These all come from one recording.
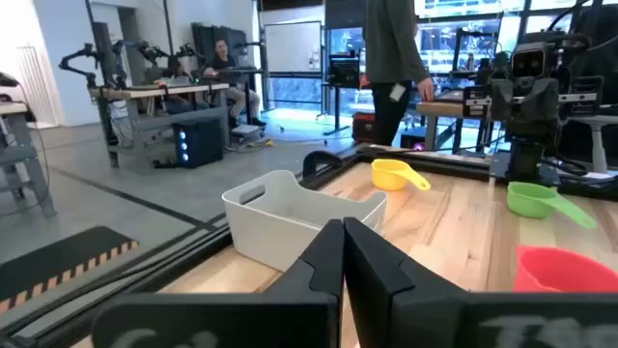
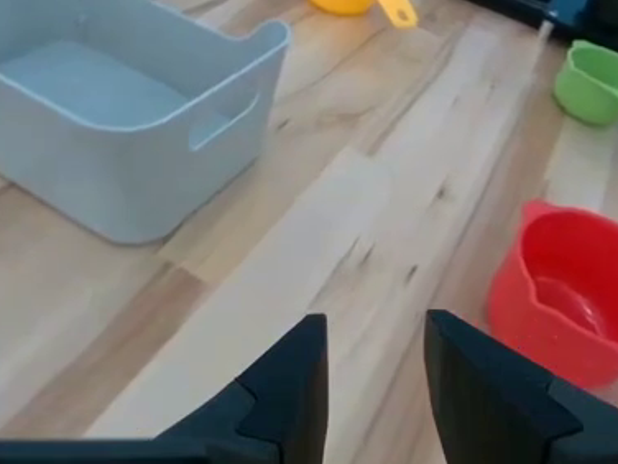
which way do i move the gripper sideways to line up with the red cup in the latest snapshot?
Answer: right
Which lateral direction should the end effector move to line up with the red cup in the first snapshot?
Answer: right
